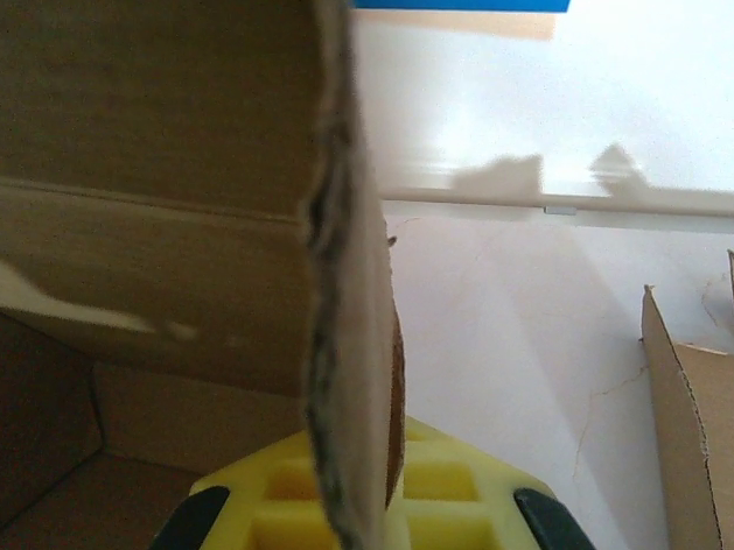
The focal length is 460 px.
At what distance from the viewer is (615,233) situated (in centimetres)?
32.9

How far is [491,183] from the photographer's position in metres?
0.37

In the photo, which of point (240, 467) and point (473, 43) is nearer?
point (240, 467)

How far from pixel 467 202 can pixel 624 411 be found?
0.20 metres

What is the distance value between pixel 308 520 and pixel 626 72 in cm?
33.7

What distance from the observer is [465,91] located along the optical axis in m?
0.32

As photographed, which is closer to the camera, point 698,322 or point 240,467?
point 240,467

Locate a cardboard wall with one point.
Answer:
[344,288]

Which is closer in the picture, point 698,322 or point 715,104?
point 698,322

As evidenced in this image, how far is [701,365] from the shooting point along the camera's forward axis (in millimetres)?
250

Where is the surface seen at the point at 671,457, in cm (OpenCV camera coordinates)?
(13.7, 8.2, 20.6)

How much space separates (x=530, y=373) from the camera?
0.26m

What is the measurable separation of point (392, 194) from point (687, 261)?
21.7cm

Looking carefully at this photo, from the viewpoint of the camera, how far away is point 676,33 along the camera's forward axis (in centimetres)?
27.7

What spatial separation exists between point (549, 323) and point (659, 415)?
0.243 ft

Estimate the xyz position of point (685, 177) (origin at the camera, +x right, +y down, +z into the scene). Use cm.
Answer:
(24.3, -7.4, 34.8)

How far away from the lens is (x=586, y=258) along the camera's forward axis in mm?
313

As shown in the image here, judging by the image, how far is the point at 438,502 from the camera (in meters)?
0.06
